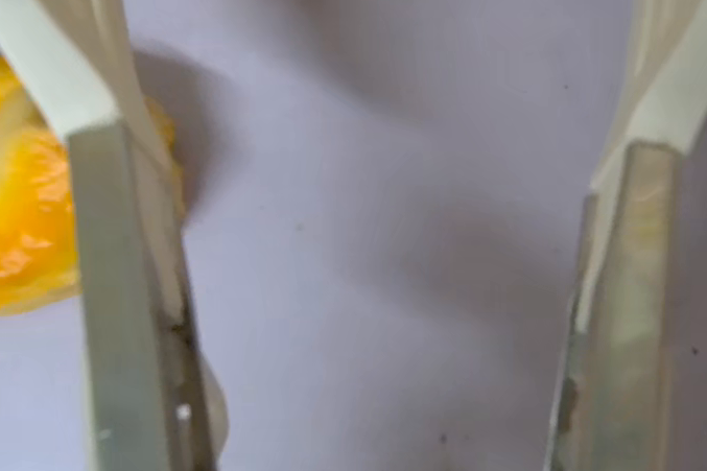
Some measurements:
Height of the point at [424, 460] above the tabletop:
0.0 inches.
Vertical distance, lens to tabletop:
6.3 inches.
